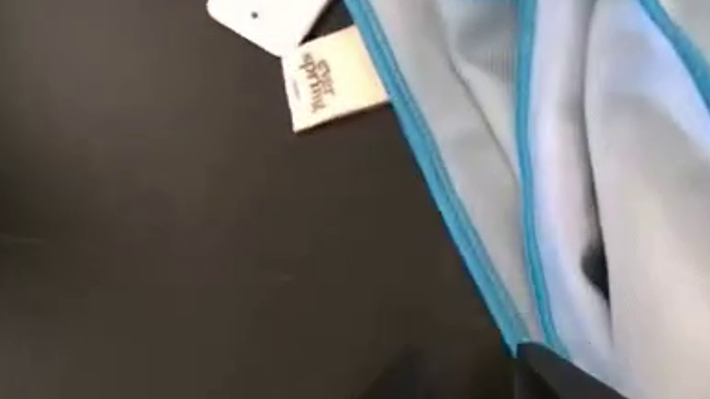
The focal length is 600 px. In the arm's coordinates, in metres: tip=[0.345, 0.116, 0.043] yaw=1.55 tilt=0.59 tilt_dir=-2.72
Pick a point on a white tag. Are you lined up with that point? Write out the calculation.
White tag: pixel (332, 79)
Going straight down, the gripper lands at: (504, 368)
Gap right in the image ≈ -0.048 m
Gap up in the image ≈ 0.082 m
Image right, in the arm's axes = (cos(yaw), sin(yaw)) = (cos(1.55), sin(1.55)) = (0.021, 1.000)
Image up, in the arm's axes = (-sin(yaw), cos(yaw)) = (-1.000, 0.021)
Move = gap right × image right + gap up × image up = -0.048 × (0.021, 1.000) + 0.082 × (-1.000, 0.021) = (-0.083, -0.046) m
New position = tip + move = (0.345, 0.116) + (-0.083, -0.046) = (0.262, 0.070) m
Distance to move = √((-0.083)² + (-0.046)²) = 0.095 m
Lined up (within 0.02 m)? 0.095 ≥ 0.02, so no
